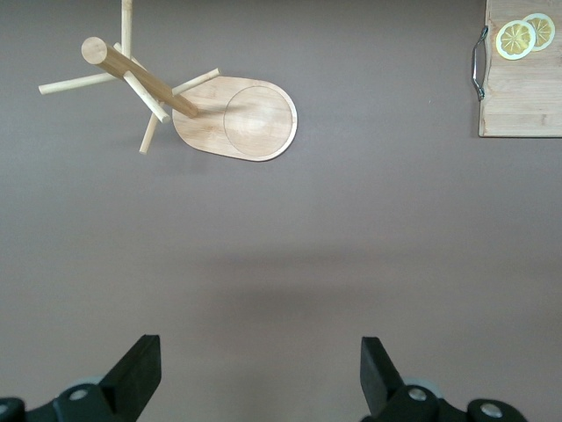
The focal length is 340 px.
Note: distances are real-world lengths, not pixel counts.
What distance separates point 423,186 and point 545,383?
430mm

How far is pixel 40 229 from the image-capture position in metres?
0.629

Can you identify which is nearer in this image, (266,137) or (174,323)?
(266,137)

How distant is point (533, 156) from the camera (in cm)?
57.7

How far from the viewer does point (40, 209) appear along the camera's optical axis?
62.5 cm

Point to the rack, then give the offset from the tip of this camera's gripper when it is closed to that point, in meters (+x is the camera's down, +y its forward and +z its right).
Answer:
(237,118), offset (-0.228, 0.421, -0.069)

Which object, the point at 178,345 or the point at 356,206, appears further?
the point at 178,345

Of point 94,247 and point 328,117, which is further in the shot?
point 94,247

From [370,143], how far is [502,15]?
0.938ft

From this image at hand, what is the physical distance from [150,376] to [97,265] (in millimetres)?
574

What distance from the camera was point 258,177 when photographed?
603 mm

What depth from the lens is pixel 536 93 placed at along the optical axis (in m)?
0.551

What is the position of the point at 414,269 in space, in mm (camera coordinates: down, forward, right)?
(98, 608, 235)

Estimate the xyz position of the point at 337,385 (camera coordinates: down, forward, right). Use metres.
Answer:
(0.321, 0.637, 0.102)

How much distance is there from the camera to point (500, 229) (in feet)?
1.948

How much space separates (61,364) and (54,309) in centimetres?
11.2

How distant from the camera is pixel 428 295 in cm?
61.2

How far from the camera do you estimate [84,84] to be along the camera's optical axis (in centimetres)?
36.2
